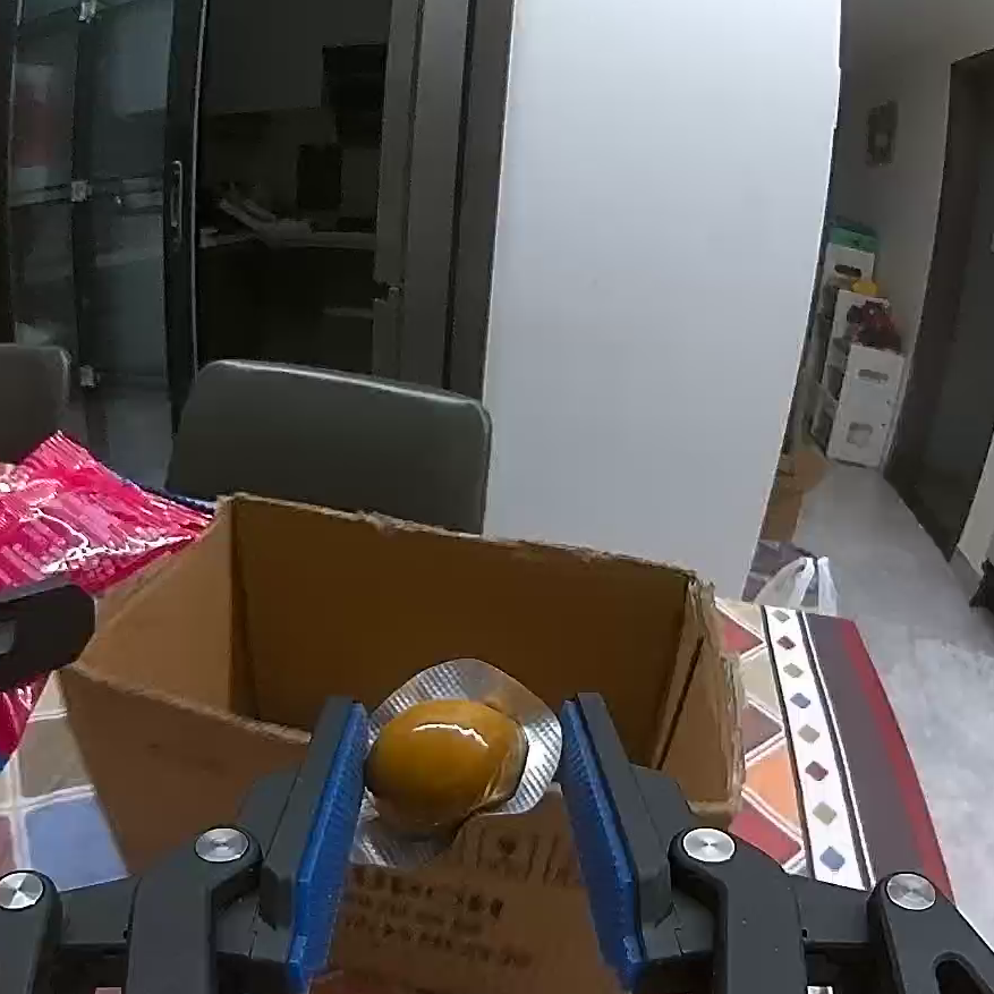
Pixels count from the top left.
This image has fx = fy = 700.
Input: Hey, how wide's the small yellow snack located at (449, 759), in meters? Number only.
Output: 0.026
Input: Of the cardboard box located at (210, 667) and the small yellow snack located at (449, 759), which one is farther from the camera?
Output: cardboard box
